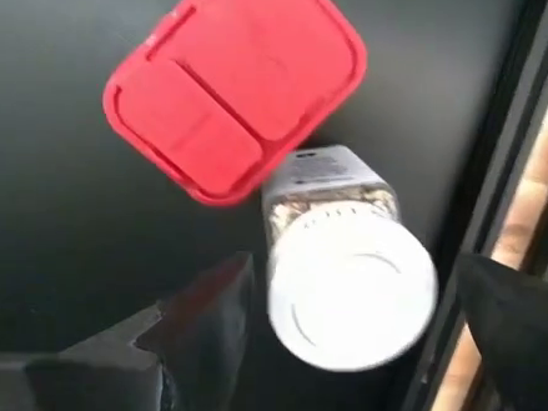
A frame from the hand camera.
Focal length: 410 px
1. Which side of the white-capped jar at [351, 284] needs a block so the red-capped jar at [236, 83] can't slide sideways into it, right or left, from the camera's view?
Left
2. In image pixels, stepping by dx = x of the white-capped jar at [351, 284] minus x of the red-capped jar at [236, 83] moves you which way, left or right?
Right
